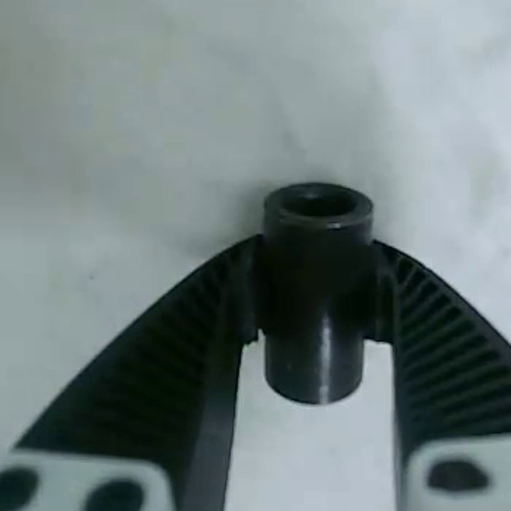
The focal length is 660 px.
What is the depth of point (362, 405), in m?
0.160
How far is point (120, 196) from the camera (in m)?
0.137
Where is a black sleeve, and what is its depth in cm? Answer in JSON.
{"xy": [319, 292], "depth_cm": 11.8}
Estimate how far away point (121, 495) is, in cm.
7.4
